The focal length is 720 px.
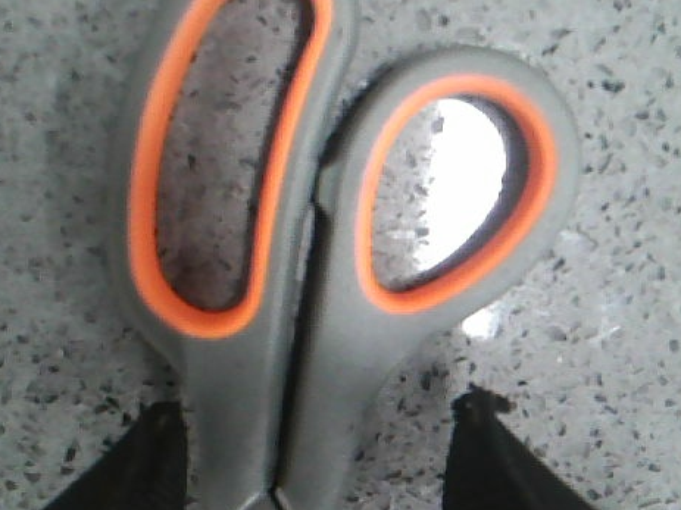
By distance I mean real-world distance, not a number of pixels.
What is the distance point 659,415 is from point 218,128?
0.10m

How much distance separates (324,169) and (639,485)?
0.09 m

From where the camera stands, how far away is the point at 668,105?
0.444 feet

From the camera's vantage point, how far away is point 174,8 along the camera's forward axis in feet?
0.39

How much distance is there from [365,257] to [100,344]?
5.3 cm

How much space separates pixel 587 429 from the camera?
142mm

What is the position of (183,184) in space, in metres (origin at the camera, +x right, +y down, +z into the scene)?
(-0.029, -0.013, 0.133)

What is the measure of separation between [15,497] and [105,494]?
0.07 m

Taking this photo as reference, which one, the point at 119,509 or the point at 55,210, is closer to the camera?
the point at 119,509

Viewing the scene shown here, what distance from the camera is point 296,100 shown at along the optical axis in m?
0.12

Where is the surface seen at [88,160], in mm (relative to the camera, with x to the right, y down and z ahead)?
(-46, -17, 132)

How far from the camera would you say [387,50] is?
132 millimetres

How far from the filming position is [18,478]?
13.8 cm

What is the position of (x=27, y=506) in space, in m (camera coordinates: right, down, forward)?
(-0.060, 0.048, 0.138)

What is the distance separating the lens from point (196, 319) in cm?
12.6

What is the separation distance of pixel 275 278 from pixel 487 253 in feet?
0.12

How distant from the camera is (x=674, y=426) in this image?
14.2cm

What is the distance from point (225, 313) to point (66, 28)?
0.191 ft

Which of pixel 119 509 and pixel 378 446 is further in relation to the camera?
pixel 378 446

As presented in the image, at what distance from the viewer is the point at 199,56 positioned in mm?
131
